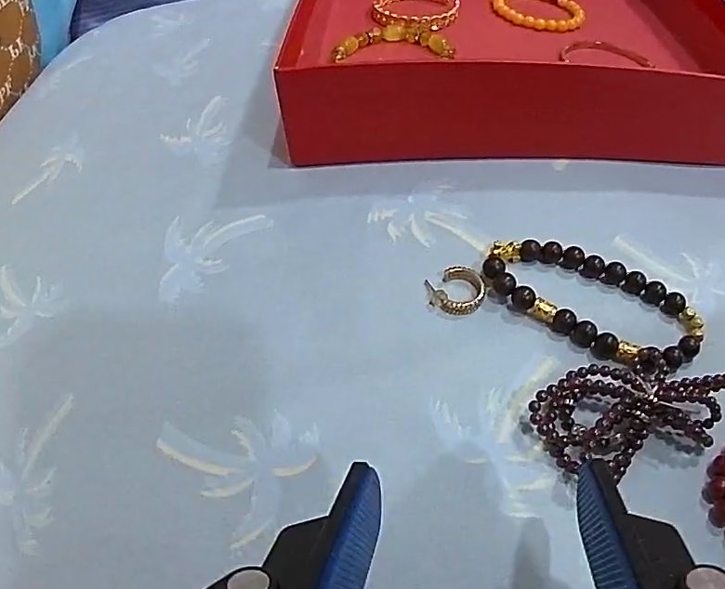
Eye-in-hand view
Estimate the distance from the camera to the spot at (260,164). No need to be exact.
249 millimetres.

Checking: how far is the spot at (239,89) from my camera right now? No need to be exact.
295 millimetres.

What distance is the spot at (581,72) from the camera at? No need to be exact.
199 millimetres.

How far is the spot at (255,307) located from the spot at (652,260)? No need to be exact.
148 millimetres.

